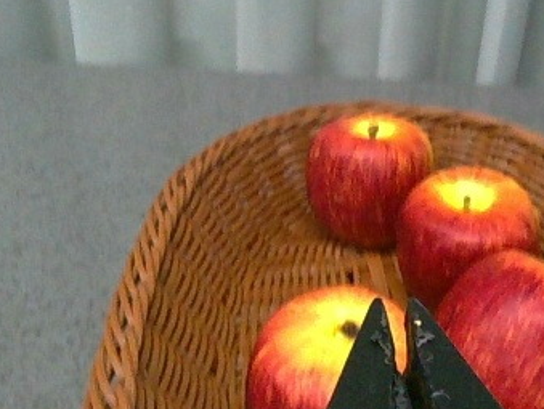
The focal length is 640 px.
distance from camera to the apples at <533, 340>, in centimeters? 21.3 centimeters or so.
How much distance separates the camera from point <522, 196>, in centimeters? Around 29.1 centimeters.
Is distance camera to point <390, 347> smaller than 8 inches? yes
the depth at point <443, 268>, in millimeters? Maybe 278 millimeters.
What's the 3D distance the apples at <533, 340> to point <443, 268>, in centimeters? 6.9 centimeters
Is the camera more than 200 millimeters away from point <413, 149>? yes
